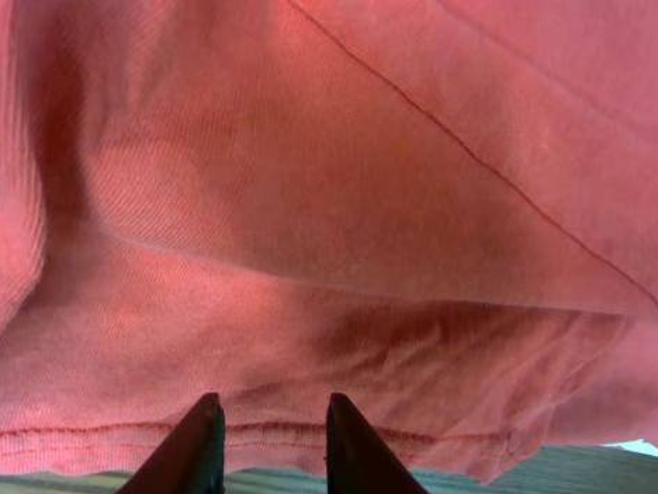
Operator: In the gripper's frame of reference, is the red cloth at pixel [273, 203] up or down from the jaws' axis, and how much?
Robot: up by 1.5 in
Operator: How far does the hand have to reach forward to get level with the red cloth?
Robot: 1.1 in
